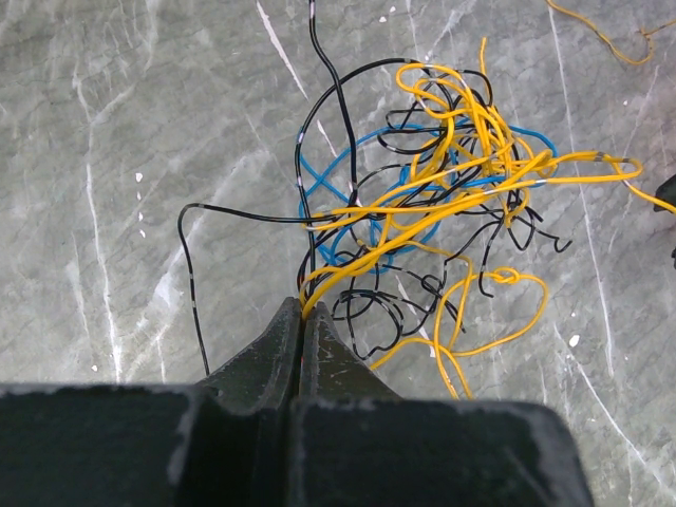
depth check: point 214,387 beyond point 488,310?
no
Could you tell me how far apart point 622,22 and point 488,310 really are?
0.24 m
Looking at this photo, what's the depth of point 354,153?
0.26 m
